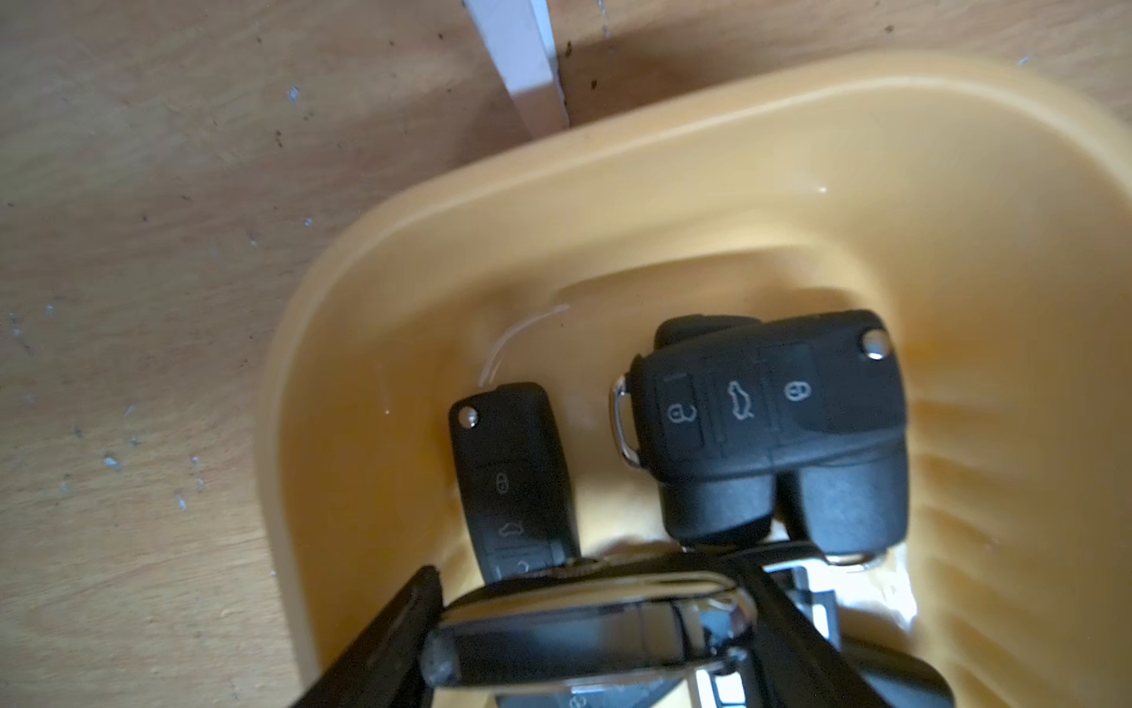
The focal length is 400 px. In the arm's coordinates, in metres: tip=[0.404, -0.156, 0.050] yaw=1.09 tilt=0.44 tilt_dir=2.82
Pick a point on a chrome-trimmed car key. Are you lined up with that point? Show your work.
Chrome-trimmed car key: pixel (552, 638)
Spot straight below the gripper: (580, 582)
Gap right in the image ≈ -0.003 m
Gap up in the image ≈ 0.008 m, after correcting for the viewing angle (in raw pixels, the point is below the landing spot)
Image right, in the arm's axes = (cos(yaw), sin(yaw)) = (cos(1.09), sin(1.09)) = (0.462, 0.887)
Image up, in the arm's axes = (-sin(yaw), cos(yaw)) = (-0.887, 0.462)
Move = gap right * image right + gap up * image up = -0.003 * (0.462, 0.887) + 0.008 * (-0.887, 0.462) = (-0.008, 0.001) m
Target = tip + move = (0.404, -0.156) + (-0.008, 0.001) = (0.396, -0.155) m
Length of the move = sqrt((-0.008)^2 + 0.001^2) = 0.008 m
Lined up (within 0.02 m)? 0.008 < 0.02, so yes
